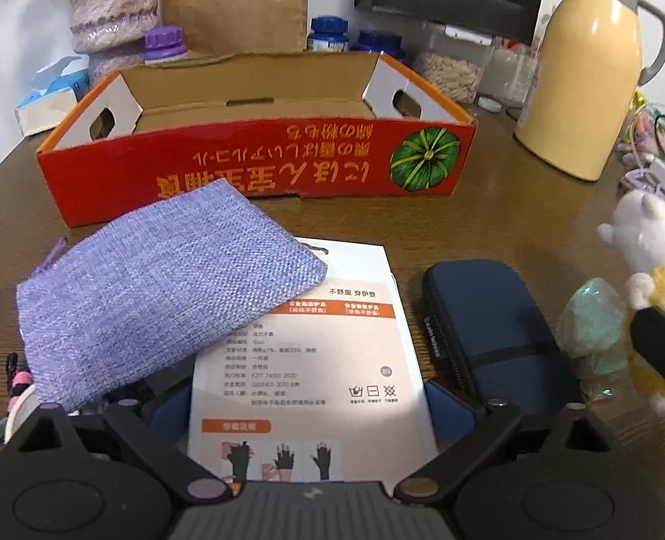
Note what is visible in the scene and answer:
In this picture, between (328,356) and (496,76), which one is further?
(496,76)

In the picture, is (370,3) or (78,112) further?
(370,3)

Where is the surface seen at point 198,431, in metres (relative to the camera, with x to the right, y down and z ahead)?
(-0.046, 0.055, 0.110)

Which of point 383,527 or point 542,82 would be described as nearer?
point 383,527

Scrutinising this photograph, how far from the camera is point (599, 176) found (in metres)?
0.414

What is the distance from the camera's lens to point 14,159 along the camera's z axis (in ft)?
1.055

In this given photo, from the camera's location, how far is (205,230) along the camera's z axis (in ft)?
0.579

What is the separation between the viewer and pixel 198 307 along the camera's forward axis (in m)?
0.146

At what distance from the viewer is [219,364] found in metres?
0.132

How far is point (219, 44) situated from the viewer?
16.69 inches

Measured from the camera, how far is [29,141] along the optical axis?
1.170 feet

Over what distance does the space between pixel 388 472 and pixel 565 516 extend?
77mm

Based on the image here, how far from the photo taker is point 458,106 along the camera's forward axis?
0.271 m

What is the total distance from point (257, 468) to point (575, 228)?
0.348 metres

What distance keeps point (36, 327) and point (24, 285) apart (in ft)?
0.120

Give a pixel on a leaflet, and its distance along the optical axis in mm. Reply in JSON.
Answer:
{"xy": [312, 358], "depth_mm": 142}

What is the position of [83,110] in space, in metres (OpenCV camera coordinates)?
(-0.219, -0.148, 0.247)

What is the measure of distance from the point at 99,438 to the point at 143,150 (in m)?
0.191
